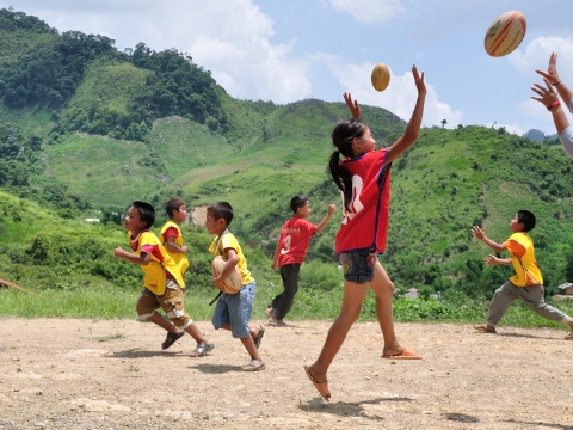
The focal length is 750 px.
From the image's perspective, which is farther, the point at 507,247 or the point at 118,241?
the point at 118,241

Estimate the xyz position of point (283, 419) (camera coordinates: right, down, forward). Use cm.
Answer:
(-2, 121, 445)

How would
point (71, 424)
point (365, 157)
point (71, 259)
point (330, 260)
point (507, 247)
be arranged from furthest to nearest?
point (330, 260) > point (71, 259) > point (507, 247) > point (365, 157) > point (71, 424)

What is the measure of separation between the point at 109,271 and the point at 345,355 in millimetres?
32017

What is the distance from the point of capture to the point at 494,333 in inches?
369

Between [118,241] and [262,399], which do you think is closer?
[262,399]

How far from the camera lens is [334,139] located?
515 centimetres

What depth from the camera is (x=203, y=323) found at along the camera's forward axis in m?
9.88

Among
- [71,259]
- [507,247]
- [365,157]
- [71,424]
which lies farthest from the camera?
[71,259]

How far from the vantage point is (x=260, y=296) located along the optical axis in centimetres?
1386

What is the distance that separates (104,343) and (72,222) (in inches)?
1966

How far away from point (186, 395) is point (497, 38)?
13.0ft

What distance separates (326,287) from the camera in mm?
36840

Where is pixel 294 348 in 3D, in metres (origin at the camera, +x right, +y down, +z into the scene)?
(0.08, 1.38, 7.85)

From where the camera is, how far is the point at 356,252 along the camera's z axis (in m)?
4.89

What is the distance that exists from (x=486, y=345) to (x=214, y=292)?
21737 mm

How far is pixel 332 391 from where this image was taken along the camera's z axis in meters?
5.42

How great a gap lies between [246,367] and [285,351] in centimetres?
126

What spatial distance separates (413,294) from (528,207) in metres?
22.1

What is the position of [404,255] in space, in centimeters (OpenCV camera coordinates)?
(712, 243, 4616)

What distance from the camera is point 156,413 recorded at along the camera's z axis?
14.7 ft

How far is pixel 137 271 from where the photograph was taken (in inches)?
1559

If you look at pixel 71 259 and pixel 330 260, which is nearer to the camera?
pixel 71 259
